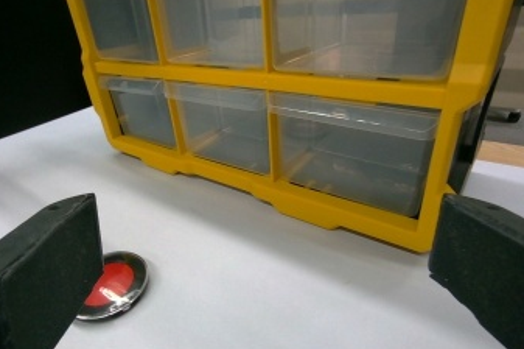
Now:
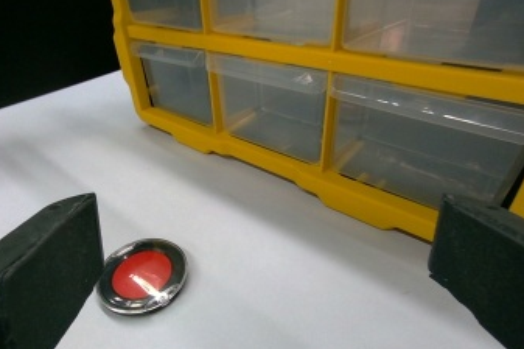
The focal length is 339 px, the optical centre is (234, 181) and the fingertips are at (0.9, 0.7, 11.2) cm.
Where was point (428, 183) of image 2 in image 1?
[368, 184]
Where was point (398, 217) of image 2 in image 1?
[343, 217]
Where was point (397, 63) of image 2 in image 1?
[319, 79]
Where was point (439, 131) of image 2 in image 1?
[364, 136]
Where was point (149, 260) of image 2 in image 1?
[113, 270]
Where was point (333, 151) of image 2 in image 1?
[281, 162]
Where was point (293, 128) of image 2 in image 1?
[254, 146]
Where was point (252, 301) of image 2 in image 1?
[207, 300]
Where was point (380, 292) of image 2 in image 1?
[324, 283]
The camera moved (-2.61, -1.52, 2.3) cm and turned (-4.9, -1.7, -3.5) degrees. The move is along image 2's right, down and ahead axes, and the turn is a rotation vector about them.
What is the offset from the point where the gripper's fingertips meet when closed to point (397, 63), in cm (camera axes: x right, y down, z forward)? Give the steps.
Same point in image 1: (319, 79)
Lens distortion: small
Corrected for the turn = (319, 79) rotated by (4.9, 1.7, 3.5) degrees = (340, 51)
Shift in x = 340 - 397 = -57 px
Pixels from centre = 340 - 234 = 106 px
Depth = (focal length * move right - pixels from centre * move ahead) / shift = (339 * (-2.61) - 106 * 2.3) / (-57) = (-884.79 - 243.8) / (-57) = -1128.59 / (-57) = 19.8 cm
Right of the camera = (x - centre x) * depth / focal length = (397 - 234) * 19.8 / 339 = 9.5 cm
Down from the camera = (y - centre y) * depth / focal length = (63 - 181) * 19.8 / 339 = -6.9 cm
From the fingertips = (right, down, depth) - fingertips = (9.5, -6.9, 19.8) - (0.9, 0.7, 11.2) = (8.6, -7.6, 8.6) cm
Between the fingers? no
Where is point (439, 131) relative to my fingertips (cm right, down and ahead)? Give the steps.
Same point in image 1: (364, 136)
Lens distortion: small
Corrected for the turn = (364, 136) rotated by (4.9, 1.7, 3.5) degrees = (381, 114)
Shift in x = 381 - 439 = -58 px
Pixels from centre = 381 - 234 = 147 px
Depth = (focal length * move right - pixels from centre * move ahead) / shift = (339 * (-2.61) - 147 * 2.3) / (-58) = (-884.79 - 338.1) / (-58) = -1222.89 / (-58) = 21.1 cm
Right of the camera = (x - centre x) * depth / focal length = (439 - 234) * 21.1 / 339 = 12.8 cm
Down from the camera = (y - centre y) * depth / focal length = (131 - 181) * 21.1 / 339 = -3.1 cm
From the fingertips = (right, down, depth) - fingertips = (12.8, -3.1, 21.1) - (0.9, 0.7, 11.2) = (11.9, -3.8, 9.9) cm
Between the fingers? no
